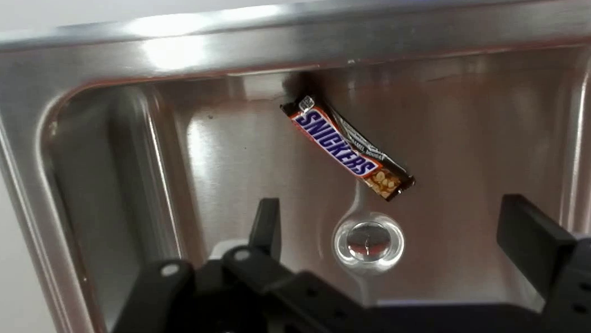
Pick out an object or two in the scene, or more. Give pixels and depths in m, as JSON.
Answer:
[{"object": "sink", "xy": [342, 33], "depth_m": 0.222}]

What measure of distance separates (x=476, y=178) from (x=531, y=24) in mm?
170

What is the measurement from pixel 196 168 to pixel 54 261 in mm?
133

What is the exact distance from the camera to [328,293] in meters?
0.091

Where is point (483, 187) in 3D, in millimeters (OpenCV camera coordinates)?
(167, 19, 356)

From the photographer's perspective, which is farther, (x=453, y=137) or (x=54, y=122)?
(x=453, y=137)

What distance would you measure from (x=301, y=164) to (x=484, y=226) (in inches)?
6.99

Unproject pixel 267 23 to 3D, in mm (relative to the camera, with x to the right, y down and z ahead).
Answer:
(-15, -79, 224)

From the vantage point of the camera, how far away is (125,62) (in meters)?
0.242

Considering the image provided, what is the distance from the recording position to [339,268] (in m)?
0.403

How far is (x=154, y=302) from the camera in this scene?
9.6 cm

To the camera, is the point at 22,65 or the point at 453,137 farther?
the point at 453,137

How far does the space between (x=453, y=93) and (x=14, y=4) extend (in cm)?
37.5

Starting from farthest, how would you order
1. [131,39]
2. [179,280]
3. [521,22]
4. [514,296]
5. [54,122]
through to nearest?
[514,296] > [54,122] > [131,39] > [521,22] > [179,280]

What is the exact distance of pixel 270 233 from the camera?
12.9 cm

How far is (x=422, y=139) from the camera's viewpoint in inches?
13.79

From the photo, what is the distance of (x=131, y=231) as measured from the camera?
1.176 ft

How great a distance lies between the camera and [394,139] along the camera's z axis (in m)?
0.353
